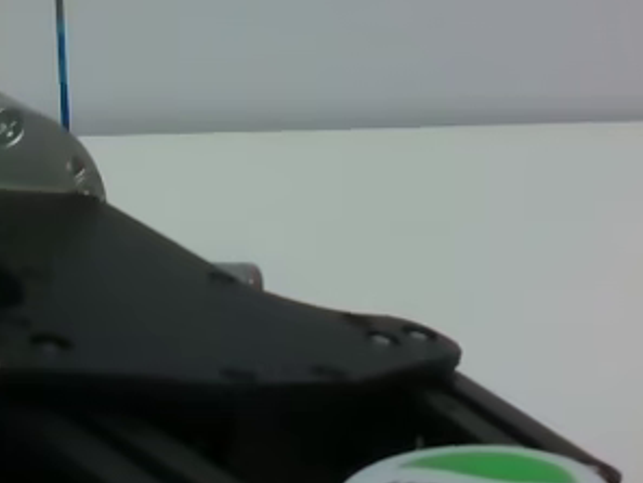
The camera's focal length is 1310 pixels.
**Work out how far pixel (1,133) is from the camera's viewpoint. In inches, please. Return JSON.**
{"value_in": 7.3}

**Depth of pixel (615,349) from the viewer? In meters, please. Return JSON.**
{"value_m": 0.567}

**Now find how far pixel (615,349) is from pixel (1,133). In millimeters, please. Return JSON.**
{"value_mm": 422}

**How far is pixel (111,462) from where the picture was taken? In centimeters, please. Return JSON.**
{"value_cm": 12.3}

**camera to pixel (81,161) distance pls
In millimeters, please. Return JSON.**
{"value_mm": 193}

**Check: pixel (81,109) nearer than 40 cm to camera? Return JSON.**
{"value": false}

